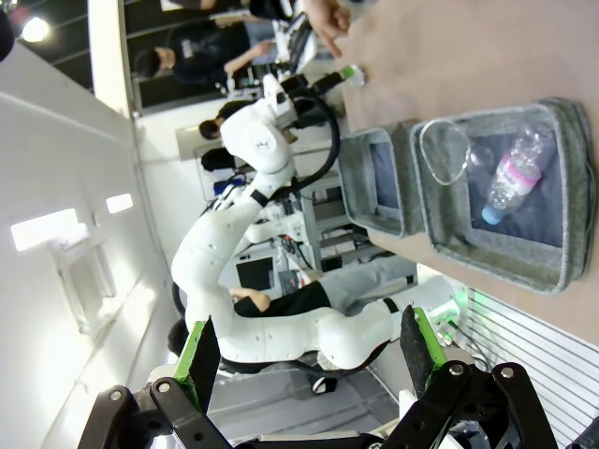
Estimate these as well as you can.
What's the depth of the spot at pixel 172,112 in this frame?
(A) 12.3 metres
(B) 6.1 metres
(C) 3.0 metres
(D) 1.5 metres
(B)
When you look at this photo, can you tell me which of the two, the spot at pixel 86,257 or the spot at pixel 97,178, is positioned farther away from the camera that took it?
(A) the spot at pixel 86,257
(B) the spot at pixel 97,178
(B)
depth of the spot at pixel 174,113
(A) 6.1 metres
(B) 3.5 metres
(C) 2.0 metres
(A)
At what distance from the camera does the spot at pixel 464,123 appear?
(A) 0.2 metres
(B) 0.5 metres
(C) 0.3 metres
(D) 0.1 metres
(B)
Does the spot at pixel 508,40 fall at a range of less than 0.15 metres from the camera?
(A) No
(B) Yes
(A)
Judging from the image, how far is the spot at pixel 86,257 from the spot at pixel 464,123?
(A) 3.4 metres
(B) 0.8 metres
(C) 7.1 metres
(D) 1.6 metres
(A)
